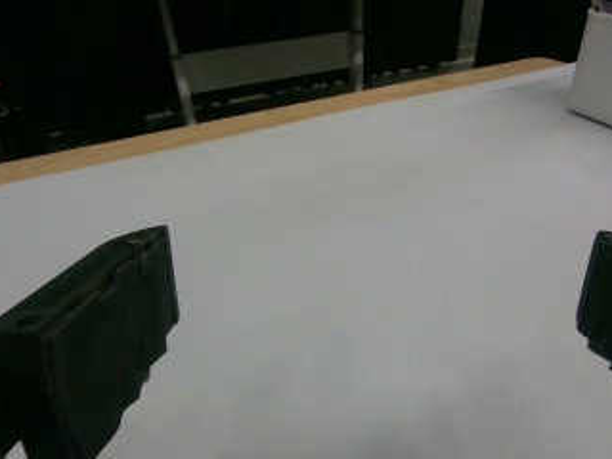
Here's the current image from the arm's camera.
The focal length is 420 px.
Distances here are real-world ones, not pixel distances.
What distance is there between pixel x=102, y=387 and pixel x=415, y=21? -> Approx. 264.9 centimetres.
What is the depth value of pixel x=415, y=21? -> Approx. 232.5 centimetres.
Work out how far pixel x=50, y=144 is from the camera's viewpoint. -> Approx. 181.2 centimetres.
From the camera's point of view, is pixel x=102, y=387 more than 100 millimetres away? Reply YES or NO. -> NO.
